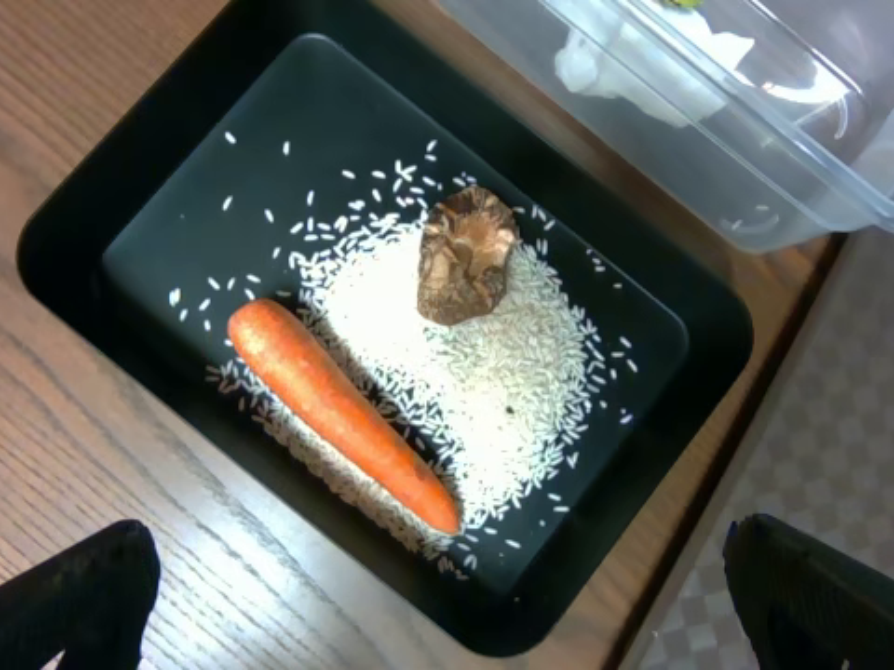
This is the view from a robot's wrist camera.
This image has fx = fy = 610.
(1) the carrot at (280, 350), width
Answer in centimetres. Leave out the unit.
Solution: 2.4
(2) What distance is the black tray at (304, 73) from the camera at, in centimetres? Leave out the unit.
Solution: 29.6
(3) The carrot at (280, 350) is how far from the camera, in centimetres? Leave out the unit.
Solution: 25.3
